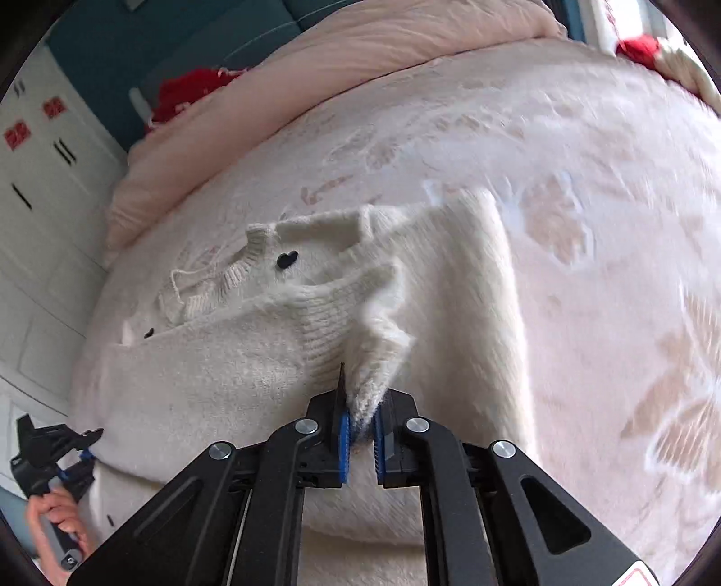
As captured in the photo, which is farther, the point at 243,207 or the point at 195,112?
the point at 195,112

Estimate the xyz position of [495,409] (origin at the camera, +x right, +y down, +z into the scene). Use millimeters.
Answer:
(52, 42, 96)

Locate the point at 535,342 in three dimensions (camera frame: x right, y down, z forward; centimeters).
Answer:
(8.8, 2.0, 12.2)

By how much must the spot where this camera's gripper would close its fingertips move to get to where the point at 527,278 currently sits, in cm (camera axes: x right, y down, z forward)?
(9.3, -5.1, 1.1)

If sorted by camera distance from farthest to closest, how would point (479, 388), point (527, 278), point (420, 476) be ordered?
1. point (527, 278)
2. point (479, 388)
3. point (420, 476)

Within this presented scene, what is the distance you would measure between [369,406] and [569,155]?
0.264m

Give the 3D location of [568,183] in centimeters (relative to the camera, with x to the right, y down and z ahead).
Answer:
(16.1, -9.4, 16.0)

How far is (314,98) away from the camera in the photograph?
0.477 m

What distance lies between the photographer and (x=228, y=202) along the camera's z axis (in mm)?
380

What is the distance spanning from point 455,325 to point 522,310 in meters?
0.045

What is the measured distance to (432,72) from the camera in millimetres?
411

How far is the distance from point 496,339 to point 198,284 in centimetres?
30.1

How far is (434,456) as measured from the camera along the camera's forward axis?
0.063 m

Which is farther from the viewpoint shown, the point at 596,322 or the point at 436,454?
the point at 596,322

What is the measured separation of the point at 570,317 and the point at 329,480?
0.452 ft

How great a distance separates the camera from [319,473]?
0.064 metres

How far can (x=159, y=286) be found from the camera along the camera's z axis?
0.341 m

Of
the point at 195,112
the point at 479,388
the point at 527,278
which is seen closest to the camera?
the point at 479,388

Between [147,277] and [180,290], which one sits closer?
[180,290]

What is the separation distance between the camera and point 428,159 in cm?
23.4

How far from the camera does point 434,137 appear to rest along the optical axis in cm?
25.4

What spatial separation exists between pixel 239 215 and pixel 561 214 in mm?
354

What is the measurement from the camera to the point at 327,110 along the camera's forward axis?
450 millimetres

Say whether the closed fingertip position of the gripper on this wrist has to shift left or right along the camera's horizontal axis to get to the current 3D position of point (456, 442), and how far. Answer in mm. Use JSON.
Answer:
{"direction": "right", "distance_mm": 25}

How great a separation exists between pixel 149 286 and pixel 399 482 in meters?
0.481

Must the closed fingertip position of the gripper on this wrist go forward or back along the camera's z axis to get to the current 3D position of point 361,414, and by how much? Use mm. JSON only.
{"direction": "back", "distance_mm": 39}

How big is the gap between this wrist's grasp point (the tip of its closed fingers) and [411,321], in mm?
36
